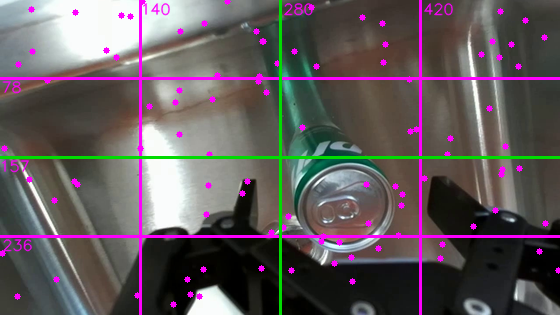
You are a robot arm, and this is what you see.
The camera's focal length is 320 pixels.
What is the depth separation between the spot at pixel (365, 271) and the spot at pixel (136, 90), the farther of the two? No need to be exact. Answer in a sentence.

Behind the spot at pixel (365, 271), at a greater camera distance, sits the spot at pixel (136, 90), by 155 mm.

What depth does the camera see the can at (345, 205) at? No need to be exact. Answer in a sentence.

The can at (345, 205) has a depth from the camera of 178 mm.

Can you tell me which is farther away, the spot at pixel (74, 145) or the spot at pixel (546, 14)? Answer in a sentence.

As for the spot at pixel (74, 145) and the spot at pixel (546, 14), the farther away is the spot at pixel (74, 145).

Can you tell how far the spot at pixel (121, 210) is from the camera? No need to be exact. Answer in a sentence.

The range from the camera to the spot at pixel (121, 210) is 271 mm.

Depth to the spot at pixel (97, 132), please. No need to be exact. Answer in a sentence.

The camera depth at the spot at pixel (97, 132) is 255 mm.

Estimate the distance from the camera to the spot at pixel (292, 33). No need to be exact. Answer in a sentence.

The picture puts the spot at pixel (292, 33) at a depth of 235 mm.

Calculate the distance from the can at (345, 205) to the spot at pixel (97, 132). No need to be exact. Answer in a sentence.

The distance separating the can at (345, 205) and the spot at pixel (97, 132) is roughly 203 mm.

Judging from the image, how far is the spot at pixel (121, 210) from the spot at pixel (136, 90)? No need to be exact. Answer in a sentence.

distance from the spot at pixel (121, 210) to the spot at pixel (136, 90) is roughly 103 mm

